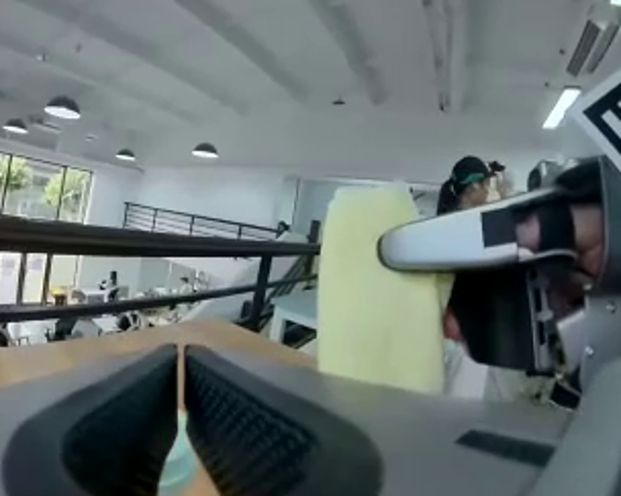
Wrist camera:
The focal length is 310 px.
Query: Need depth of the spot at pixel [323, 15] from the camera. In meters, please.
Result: 3.02
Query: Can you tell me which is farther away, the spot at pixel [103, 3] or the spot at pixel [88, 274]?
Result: spot at pixel [88, 274]
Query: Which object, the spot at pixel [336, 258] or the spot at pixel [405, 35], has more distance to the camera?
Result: spot at pixel [405, 35]
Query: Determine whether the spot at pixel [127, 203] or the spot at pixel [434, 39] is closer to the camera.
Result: spot at pixel [434, 39]
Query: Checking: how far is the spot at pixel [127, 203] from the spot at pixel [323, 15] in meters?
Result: 5.46
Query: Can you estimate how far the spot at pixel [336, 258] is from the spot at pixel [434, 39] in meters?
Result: 4.00
